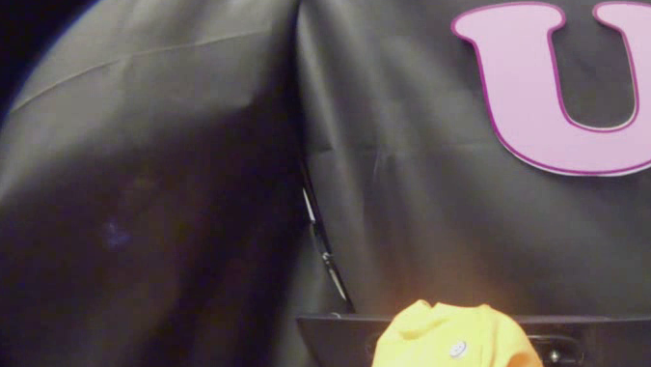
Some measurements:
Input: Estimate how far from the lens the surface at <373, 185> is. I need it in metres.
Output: 0.430 metres
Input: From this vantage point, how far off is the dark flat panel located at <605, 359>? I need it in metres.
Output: 0.133 metres
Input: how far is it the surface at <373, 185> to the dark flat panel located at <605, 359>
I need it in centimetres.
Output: 36.0 centimetres
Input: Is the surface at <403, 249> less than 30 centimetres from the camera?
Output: No
